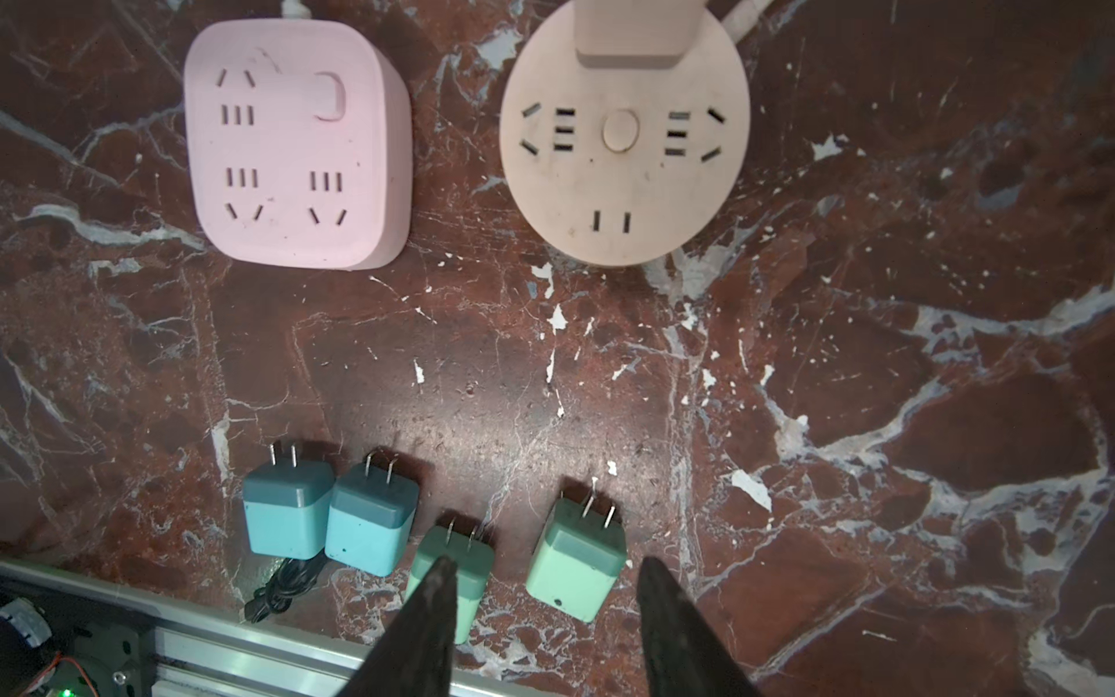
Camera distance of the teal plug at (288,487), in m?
0.21 m

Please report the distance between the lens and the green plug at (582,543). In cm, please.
20 cm

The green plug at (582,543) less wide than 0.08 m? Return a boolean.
true

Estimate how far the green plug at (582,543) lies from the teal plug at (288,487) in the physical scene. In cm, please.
16 cm

